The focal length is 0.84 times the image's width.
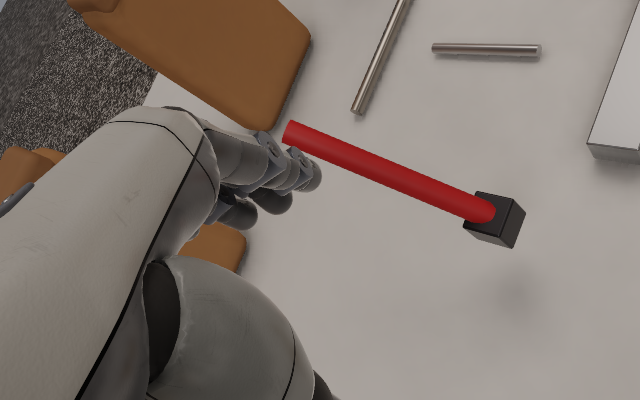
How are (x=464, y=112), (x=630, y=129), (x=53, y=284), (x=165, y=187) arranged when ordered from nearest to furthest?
(x=53, y=284)
(x=165, y=187)
(x=630, y=129)
(x=464, y=112)

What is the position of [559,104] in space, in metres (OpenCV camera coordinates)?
(0.221, -0.088, 0.499)

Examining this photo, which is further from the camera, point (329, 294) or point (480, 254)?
point (329, 294)

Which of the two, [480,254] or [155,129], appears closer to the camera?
[155,129]

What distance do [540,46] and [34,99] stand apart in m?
3.596

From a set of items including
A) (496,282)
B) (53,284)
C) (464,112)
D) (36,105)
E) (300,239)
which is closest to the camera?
(53,284)

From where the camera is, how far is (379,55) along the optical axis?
2.109 feet

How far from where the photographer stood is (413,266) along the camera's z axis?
53.0 centimetres

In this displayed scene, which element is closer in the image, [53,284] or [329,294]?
[53,284]

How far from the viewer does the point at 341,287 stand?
1.879 feet

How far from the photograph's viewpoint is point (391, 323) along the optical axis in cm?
52.2

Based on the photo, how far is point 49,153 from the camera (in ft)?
1.631

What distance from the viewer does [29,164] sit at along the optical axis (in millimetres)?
471

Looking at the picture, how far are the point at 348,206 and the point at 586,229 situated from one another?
248 mm

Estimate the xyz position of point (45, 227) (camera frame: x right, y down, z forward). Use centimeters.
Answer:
(-4.5, 0.4, 8.8)

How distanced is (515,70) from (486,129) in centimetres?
6.7

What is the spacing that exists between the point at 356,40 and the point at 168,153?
24.31 inches

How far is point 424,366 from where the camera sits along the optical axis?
19.17 inches

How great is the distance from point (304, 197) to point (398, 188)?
254 mm

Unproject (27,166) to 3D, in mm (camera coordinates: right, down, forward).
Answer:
(-255, -29, 471)

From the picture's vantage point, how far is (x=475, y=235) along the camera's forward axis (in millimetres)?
426

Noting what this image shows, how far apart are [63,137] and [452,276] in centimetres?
293.2

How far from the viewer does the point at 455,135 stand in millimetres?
555
